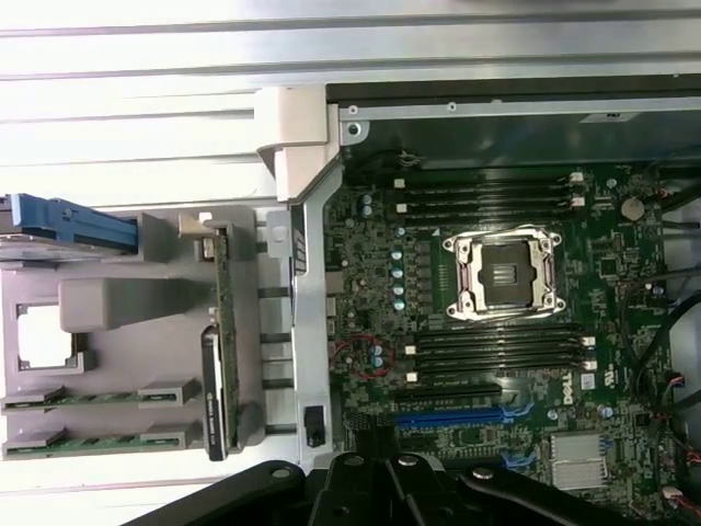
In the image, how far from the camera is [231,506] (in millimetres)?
86

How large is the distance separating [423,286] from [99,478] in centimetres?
32.2

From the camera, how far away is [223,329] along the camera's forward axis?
301 mm

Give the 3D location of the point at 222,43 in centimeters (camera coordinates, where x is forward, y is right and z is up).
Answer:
(38.3, -11.3, 20.1)

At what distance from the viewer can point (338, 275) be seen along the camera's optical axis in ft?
1.09

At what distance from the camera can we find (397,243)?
14.23 inches

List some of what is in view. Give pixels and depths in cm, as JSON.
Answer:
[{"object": "gray holder", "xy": [110, 319], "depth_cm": 23.4}]

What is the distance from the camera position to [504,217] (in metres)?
0.36

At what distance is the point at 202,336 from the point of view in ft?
0.98

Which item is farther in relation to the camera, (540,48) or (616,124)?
(540,48)

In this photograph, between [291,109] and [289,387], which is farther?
[289,387]

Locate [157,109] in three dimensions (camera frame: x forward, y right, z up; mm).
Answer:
(380, -171, 141)

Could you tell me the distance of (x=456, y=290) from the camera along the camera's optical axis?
36.1 cm

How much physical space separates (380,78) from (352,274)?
0.18 meters

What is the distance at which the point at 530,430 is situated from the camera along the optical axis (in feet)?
1.18

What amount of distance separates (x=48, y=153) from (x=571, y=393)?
500 millimetres

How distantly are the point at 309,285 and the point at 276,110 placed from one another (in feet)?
0.29

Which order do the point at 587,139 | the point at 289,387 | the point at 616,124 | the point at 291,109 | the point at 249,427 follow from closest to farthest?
the point at 291,109 → the point at 616,124 → the point at 587,139 → the point at 249,427 → the point at 289,387
